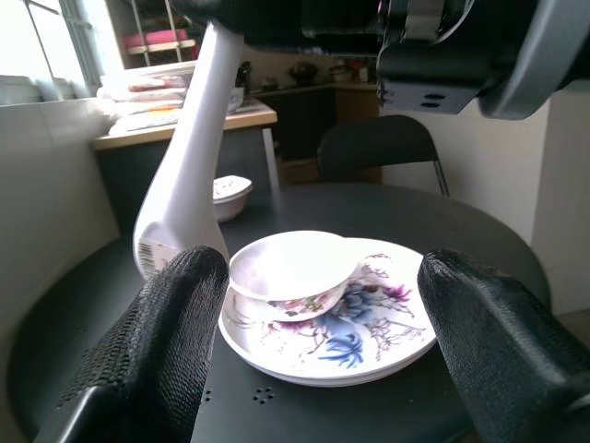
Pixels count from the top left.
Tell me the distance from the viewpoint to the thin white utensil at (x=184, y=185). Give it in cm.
13.6 cm

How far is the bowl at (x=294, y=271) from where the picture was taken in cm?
42.4 cm

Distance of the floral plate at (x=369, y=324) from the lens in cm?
35.3 cm

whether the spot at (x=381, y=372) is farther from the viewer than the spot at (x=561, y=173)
No

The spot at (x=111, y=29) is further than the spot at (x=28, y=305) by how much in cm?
57.9 cm

